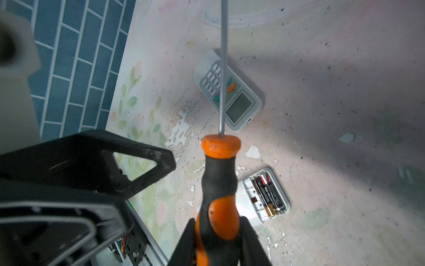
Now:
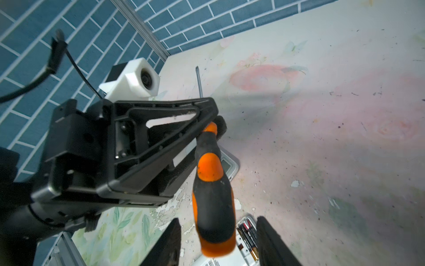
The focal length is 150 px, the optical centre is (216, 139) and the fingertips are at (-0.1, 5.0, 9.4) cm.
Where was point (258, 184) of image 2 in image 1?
[288, 131]
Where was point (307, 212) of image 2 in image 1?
[354, 178]
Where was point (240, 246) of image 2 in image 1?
[254, 199]
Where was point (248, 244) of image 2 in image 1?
[264, 199]
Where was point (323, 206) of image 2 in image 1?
[385, 176]
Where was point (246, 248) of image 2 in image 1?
[260, 202]
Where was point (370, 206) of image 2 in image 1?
out of view
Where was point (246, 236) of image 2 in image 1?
[262, 191]
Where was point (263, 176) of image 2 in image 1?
[298, 121]
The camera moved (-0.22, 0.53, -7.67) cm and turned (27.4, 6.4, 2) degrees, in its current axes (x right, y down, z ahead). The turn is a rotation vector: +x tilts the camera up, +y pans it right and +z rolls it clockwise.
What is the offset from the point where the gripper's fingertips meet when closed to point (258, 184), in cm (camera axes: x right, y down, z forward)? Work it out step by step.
Match in image 1: (288, 131)
Lens distortion: small, but non-square pixels can throw off triangulation
Depth ~ 25.4 cm
Right of the camera ~ 7.2 cm
Down from the camera ~ 7.1 cm
Offset = (right, down, depth) - fingertips = (7.2, 7.1, 25.4) - (-0.1, 5.0, 9.4) = (7.3, 2.1, 16.0) cm
Between the fingers? no
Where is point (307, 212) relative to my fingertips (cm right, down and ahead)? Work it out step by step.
Match in image 1: (354, 178)
Lens distortion: small
Without the rotation = (354, 178) rotated by (-27.4, -6.4, -2) degrees = (359, 257)
Shift in x = 359 - 307 = 52 px
Pixels from centre = 359 - 216 = 143 px
Depth = (focal length * move right - pixels from centre * move ahead) / shift = (150 * (-0.22) - 143 * (-7.67)) / 52 = (-33 - (-1096.81)) / 52 = 1063.81 / 52 = 20.5 cm
Right of the camera ~ 12.4 cm
Down from the camera ~ 9.3 cm
Offset = (right, down, depth) - fingertips = (12.4, 9.3, 20.5) - (-0.1, 5.0, 9.4) = (12.5, 4.3, 11.1) cm
Between the fingers? no
